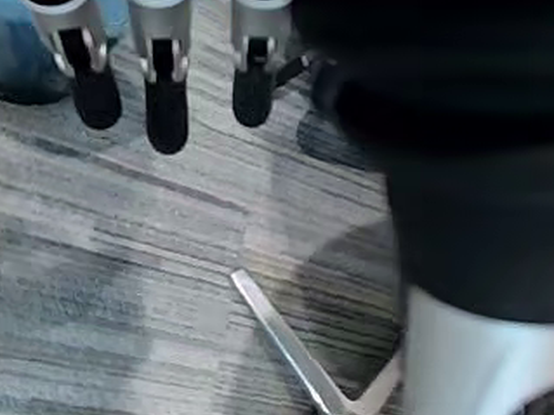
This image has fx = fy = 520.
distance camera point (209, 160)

63 centimeters

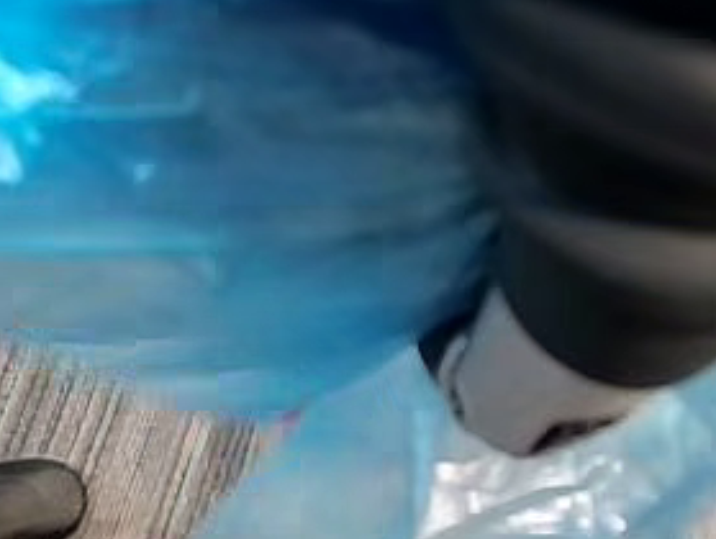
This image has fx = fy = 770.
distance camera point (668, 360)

7 centimeters

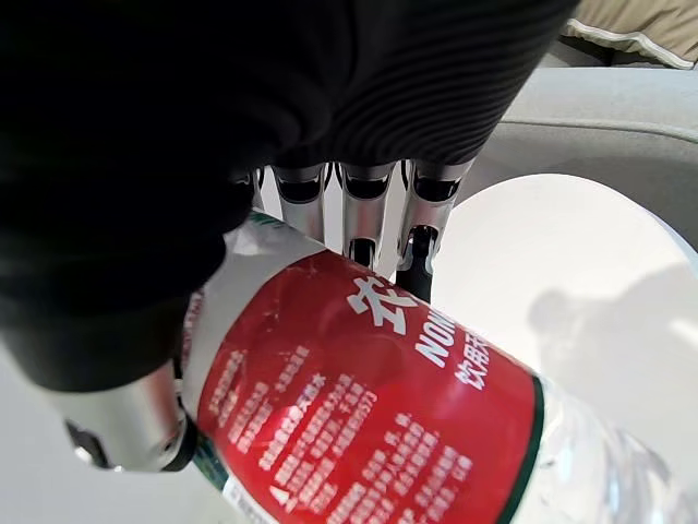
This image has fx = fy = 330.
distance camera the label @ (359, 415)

7 centimeters

